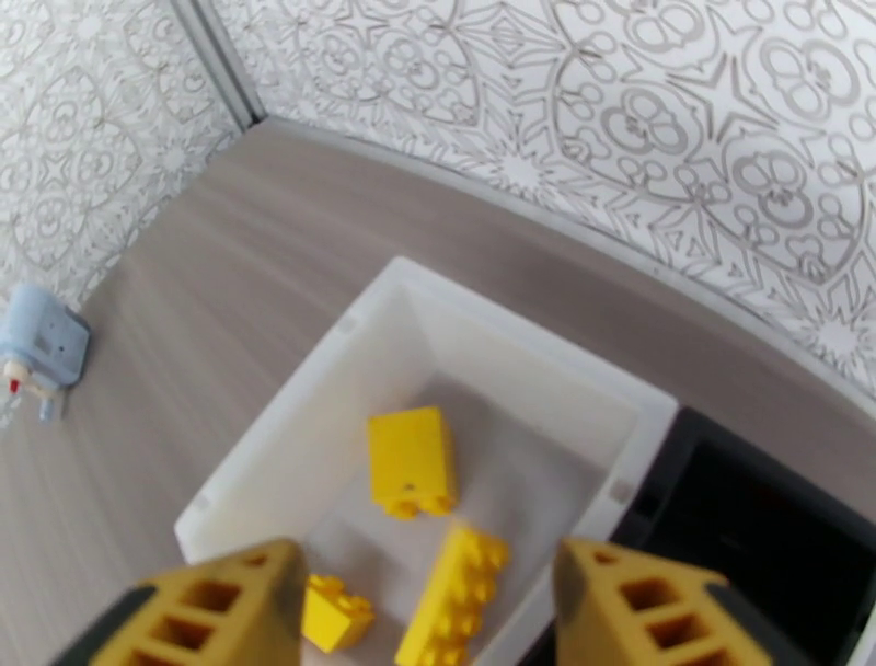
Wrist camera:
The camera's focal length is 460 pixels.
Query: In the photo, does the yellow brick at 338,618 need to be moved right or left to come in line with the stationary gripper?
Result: right
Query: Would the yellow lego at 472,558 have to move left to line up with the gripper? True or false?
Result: true
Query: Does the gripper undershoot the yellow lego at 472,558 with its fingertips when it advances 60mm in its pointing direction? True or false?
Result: false
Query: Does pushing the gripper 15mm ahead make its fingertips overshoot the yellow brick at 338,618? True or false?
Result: false
